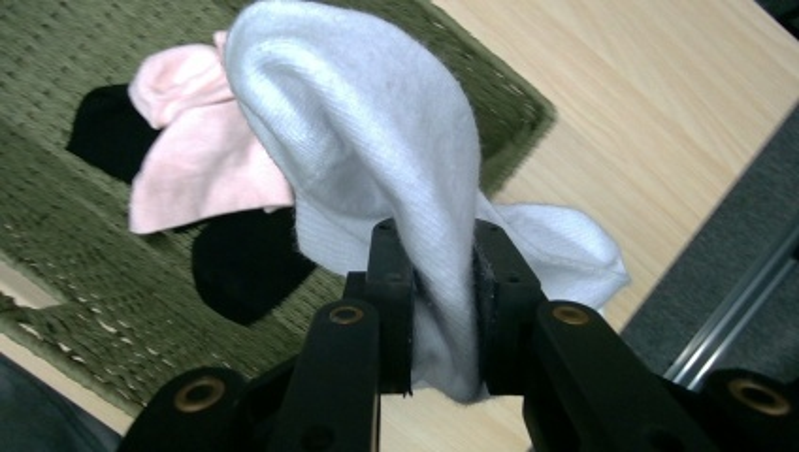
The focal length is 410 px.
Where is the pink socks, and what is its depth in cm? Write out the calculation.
Location: (193, 161)
Endpoints: (178, 48), (211, 214)
Size in the image = √((211 − 178)² + (214 − 48)²) = 169 px
Physical size ≈ 12.0 cm
Distance = focal length × physical size / size in the image = 410 × 12.0 / 169 = 29.1 cm
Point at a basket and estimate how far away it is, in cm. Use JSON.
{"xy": [55, 57], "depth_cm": 30.2}
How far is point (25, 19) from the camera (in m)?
0.299
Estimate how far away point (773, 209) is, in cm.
102.9
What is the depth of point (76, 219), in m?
0.306
